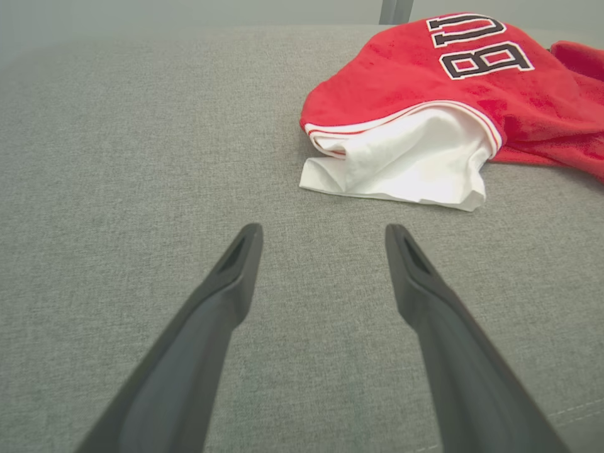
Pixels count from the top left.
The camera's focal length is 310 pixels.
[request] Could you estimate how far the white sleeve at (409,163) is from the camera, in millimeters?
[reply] approx. 212 mm
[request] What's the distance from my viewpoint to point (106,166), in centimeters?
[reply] approx. 22.2 cm
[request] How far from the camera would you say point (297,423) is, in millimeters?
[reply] approx. 152 mm
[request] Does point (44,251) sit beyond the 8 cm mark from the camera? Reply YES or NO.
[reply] YES
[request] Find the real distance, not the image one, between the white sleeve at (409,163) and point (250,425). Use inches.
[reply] approx. 7.2 in
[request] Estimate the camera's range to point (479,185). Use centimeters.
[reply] approx. 19.4 cm
